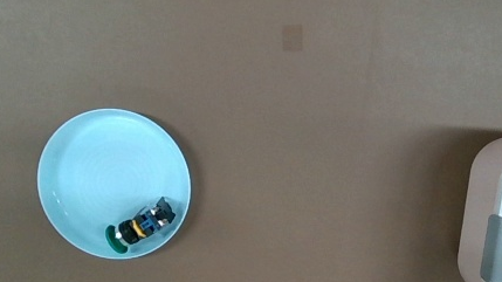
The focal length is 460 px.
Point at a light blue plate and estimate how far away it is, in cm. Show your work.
Position in the image: (110, 163)
Endpoints: (38, 184), (190, 184)
Span in pixels = 190 − 38 = 152 px
Real span ≈ 18.3 cm
Depth = focal length × real span / span in pixels = 460 × 18.3 / 152 = 55.4 cm
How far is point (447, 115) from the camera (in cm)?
54.1
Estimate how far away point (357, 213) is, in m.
0.562
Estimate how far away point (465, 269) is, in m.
0.528
